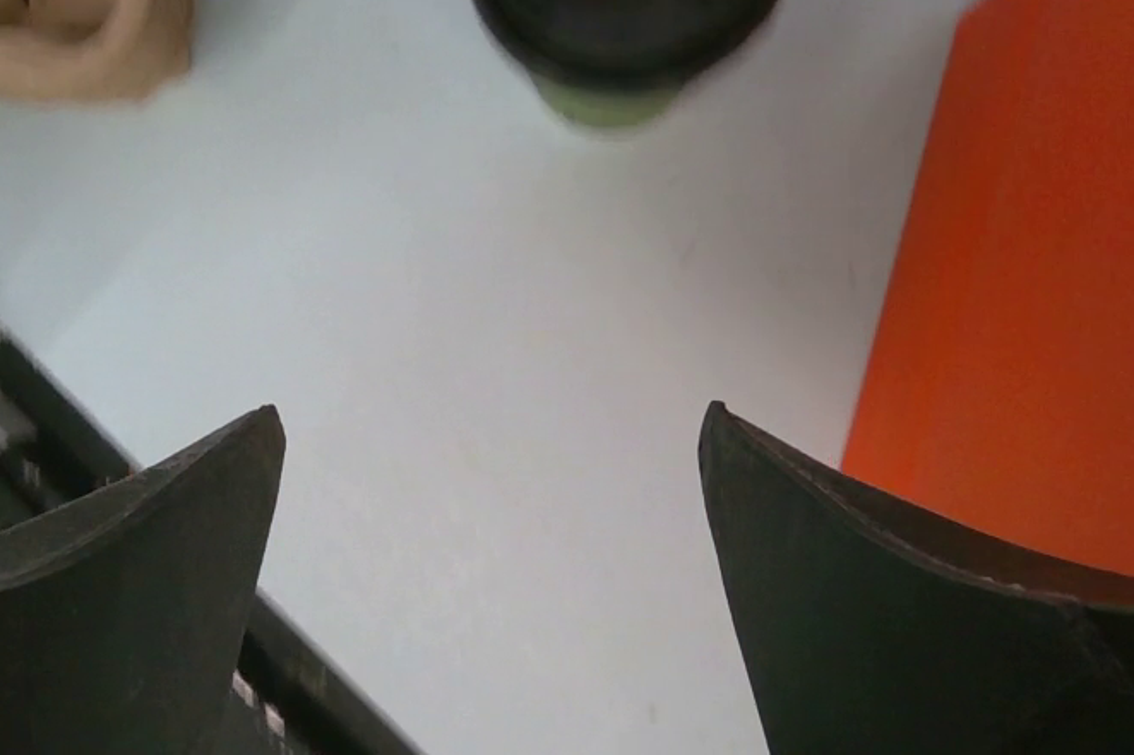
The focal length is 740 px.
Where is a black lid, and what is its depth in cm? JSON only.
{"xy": [619, 11], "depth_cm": 19.5}
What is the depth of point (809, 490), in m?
0.10
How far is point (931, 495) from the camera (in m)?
0.23
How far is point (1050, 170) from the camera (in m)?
0.21
